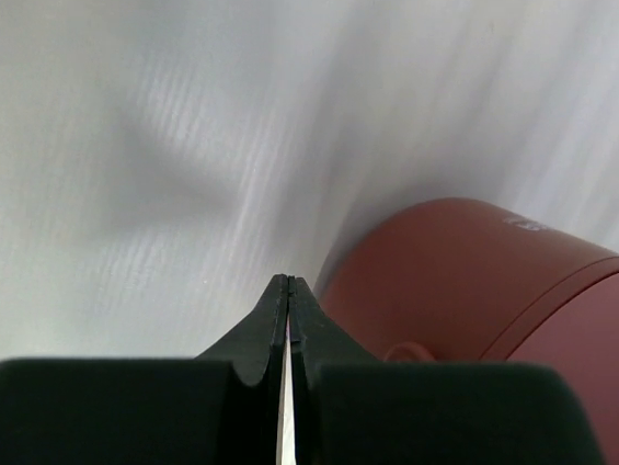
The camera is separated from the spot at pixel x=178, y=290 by 17.7 cm.
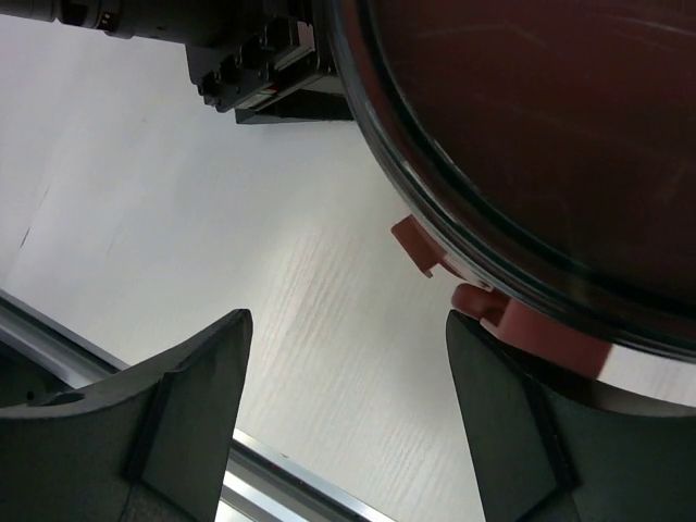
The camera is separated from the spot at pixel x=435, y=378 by 24.0 cm.
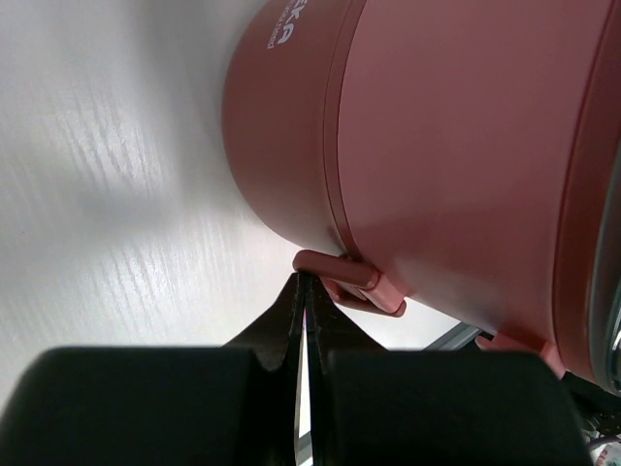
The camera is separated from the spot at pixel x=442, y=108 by 9.0 cm.
